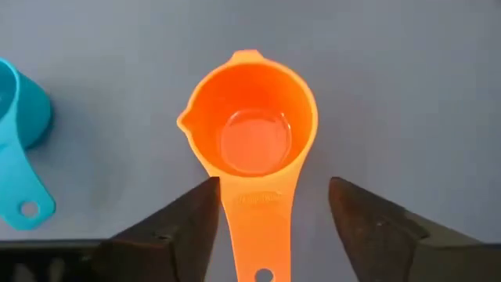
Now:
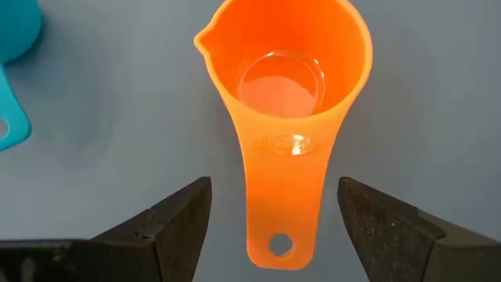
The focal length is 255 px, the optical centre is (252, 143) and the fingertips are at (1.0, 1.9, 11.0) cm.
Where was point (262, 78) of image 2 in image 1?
[238, 139]
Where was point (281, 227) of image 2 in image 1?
[262, 263]
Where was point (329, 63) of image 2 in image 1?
[290, 117]
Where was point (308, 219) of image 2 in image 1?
[282, 254]
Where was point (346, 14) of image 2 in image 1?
[292, 81]
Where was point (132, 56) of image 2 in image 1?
[129, 128]
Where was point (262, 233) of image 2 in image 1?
[248, 269]
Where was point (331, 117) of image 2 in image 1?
[291, 171]
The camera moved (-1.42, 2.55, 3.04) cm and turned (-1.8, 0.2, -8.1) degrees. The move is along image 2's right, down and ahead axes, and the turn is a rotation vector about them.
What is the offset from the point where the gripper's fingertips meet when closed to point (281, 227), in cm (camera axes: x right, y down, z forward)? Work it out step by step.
Same point in image 1: (262, 263)
Lens distortion: small
With the camera's turn undone = (262, 263) rotated by (1.8, -0.2, 8.1) degrees = (245, 254)
Parallax in x = 245 - 281 = -36 px
Pixels from centre = 245 - 252 = -7 px
Depth = (focal length × move right - pixels from centre × move ahead) / parallax = (255 × (-1.42) - (-7) × 3.04) / (-36) = (-362.1 - (-21.28)) / (-36) = -340.82 / (-36) = 9.5 cm
Right of the camera = (x - centre x) × depth / focal length = (281 - 252) × 9.5 / 255 = 1.1 cm
Down from the camera = (y - centre y) × depth / focal length = (227 - 143) × 9.5 / 255 = 3.1 cm
From the fingertips = (right, down, depth) - fingertips = (1.1, 3.1, 9.5) - (1.0, 1.9, 11.0) = (0.1, 1.2, -1.5) cm
Between the fingers? yes
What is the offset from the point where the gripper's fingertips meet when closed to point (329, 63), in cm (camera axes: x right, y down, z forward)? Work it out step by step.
Same point in image 1: (290, 117)
Lens distortion: small
With the camera's turn undone = (290, 117) rotated by (1.8, -0.2, 8.1) degrees = (293, 114)
Parallax in y = 114 - 63 = 51 px
Pixels from centre = 114 - 143 = -29 px
Depth = (focal length × move down - pixels from centre × move ahead) / parallax = (255 × 2.55 - (-29) × 3.04) / 51 = (650.25 - (-88.16)) / 51 = 738.41 / 51 = 14.5 cm
Right of the camera = (x - centre x) × depth / focal length = (329 - 252) × 14.5 / 255 = 4.4 cm
Down from the camera = (y - centre y) × depth / focal length = (63 - 143) × 14.5 / 255 = -4.5 cm
From the fingertips = (right, down, depth) - fingertips = (4.4, -4.5, 14.5) - (1.0, 1.9, 11.0) = (3.4, -6.4, 3.5) cm
Between the fingers? no
